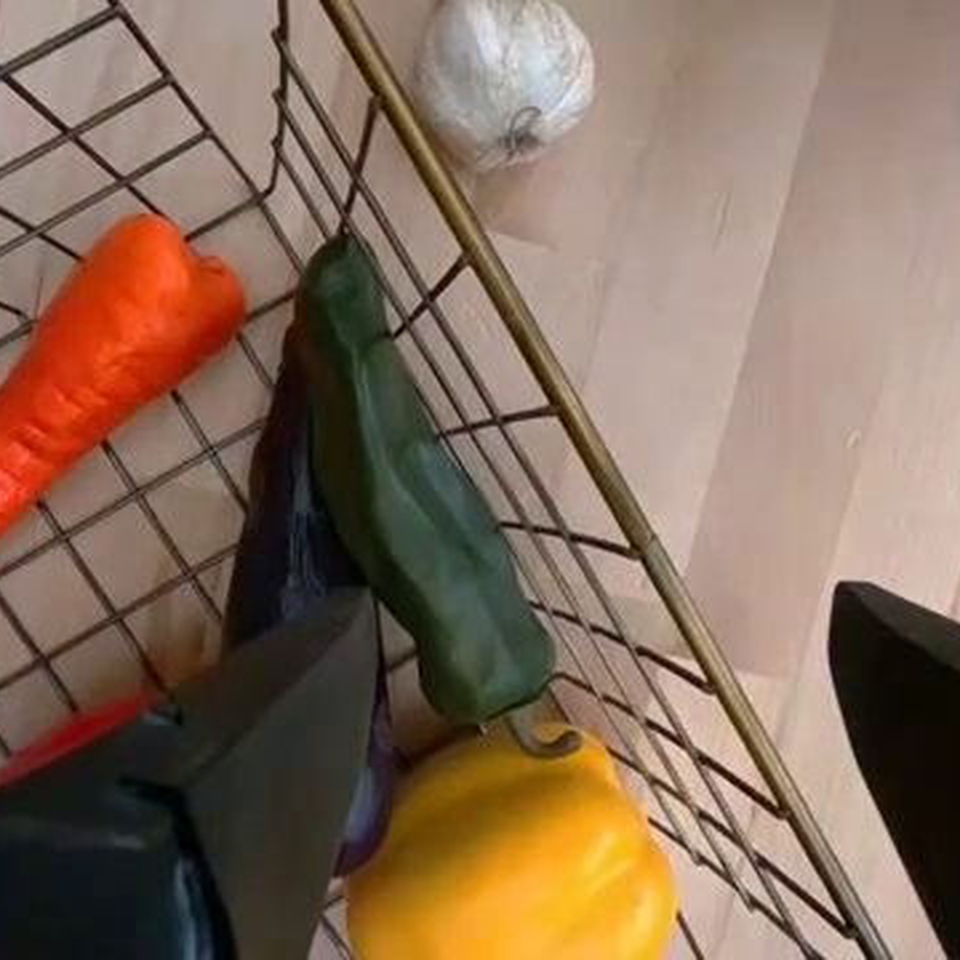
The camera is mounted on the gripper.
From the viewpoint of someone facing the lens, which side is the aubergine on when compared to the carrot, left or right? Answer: left
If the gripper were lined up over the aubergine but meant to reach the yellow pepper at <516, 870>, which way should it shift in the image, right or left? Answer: right
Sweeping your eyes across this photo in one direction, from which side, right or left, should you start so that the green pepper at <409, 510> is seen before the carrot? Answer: right
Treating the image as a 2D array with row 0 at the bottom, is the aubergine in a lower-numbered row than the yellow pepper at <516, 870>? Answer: no
